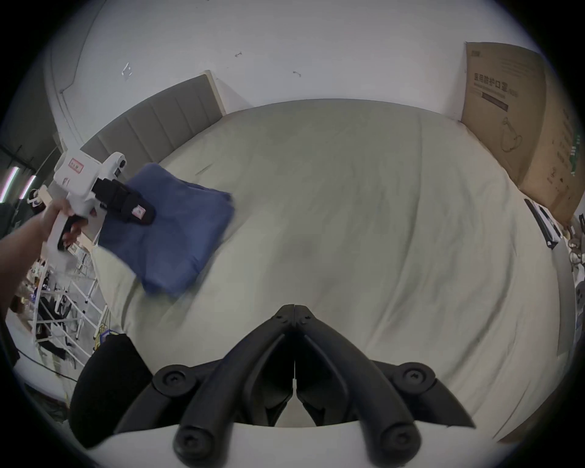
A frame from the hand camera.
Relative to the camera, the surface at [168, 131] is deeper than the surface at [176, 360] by 521 mm.
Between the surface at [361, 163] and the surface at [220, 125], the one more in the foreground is the surface at [361, 163].
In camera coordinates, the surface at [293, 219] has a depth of 242 mm.
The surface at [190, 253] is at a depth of 218 mm.
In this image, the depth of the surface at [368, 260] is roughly 185 mm.
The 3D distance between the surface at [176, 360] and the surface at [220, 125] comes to 979 mm.
